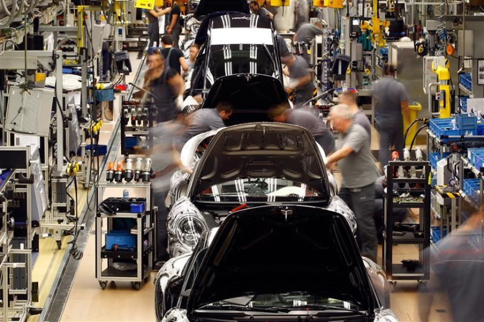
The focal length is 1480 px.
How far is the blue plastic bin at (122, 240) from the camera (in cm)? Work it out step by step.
Edges: (104, 240), (136, 240)
Actual size ≈ 29.0 cm
Size in the image = 136 - 104 = 32 px
Distance = focal length · actual size / size in the image = 1480 · 29.0 / 32 = 1341.2 cm
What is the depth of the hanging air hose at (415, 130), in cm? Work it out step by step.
Edges: (425, 117), (405, 145)
Actual size ≈ 39.7 cm
Size in the image = √((425 - 405)² + (145 - 117)²) = 34 px
Distance = focal length · actual size / size in the image = 1480 · 39.7 / 34 = 1728.1 cm
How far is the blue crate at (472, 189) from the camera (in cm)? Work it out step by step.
Edges: (477, 178), (477, 203)
Actual size ≈ 21.8 cm
Size in the image = 203 - 178 = 25 px
Distance = focal length · actual size / size in the image = 1480 · 21.8 / 25 = 1290.6 cm
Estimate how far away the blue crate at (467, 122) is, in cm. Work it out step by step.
Edges: (455, 120), (477, 120)
Actual size ≈ 21.0 cm
Size in the image = 477 - 455 = 22 px
Distance = focal length · actual size / size in the image = 1480 · 21.0 / 22 = 1412.7 cm
